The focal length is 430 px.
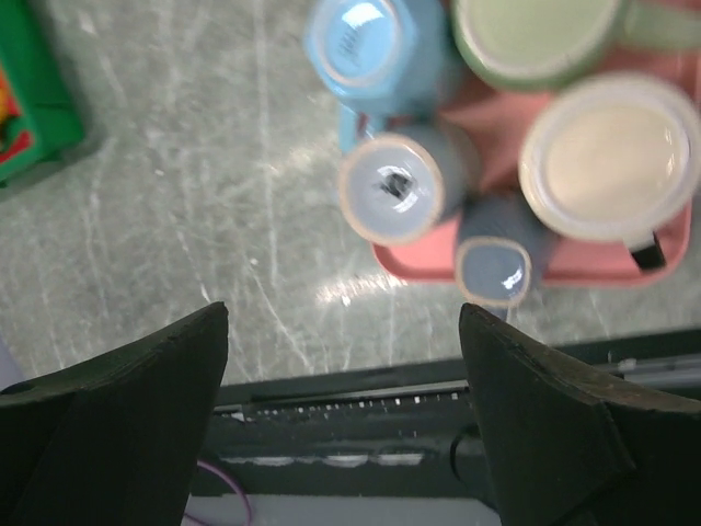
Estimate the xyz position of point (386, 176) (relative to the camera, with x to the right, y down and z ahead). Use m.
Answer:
(0.016, -0.049, 0.253)

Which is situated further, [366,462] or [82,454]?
[366,462]

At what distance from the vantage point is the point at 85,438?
0.073m

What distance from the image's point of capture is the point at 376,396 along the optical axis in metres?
0.431

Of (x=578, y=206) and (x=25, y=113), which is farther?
(x=25, y=113)

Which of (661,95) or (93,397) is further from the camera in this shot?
(661,95)

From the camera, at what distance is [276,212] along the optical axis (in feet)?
1.349

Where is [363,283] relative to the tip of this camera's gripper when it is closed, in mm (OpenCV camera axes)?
(9, 2, 247)

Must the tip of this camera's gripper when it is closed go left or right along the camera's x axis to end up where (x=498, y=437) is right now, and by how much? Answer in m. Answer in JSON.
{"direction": "right", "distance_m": 0.041}

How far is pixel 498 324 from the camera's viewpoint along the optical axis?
0.118 metres

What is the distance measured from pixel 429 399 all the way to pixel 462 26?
0.311 m

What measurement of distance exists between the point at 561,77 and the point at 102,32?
44.4 cm

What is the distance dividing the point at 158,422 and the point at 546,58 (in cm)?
22.2

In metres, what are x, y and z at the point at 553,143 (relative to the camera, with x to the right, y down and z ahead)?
(0.100, -0.060, 0.220)

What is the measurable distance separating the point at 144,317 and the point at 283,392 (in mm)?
211

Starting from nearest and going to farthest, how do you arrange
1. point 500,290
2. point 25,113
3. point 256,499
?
point 500,290, point 25,113, point 256,499

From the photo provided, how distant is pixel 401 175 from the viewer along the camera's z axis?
0.822ft

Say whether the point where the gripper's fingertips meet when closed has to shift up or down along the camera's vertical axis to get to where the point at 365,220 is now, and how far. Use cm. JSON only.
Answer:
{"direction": "up", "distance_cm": 4.3}

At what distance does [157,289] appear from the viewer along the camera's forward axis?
1.701 feet

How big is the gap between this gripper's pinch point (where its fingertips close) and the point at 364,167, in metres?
0.129

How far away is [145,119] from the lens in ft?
1.453

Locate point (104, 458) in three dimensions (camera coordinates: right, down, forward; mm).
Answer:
(-46, 36, 78)

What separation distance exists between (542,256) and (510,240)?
0.033 metres

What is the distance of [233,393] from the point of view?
1.726ft

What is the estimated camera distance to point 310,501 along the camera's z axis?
51.7 centimetres

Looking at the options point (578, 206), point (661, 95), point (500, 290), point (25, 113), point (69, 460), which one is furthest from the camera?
point (25, 113)

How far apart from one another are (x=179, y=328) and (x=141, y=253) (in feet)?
1.471
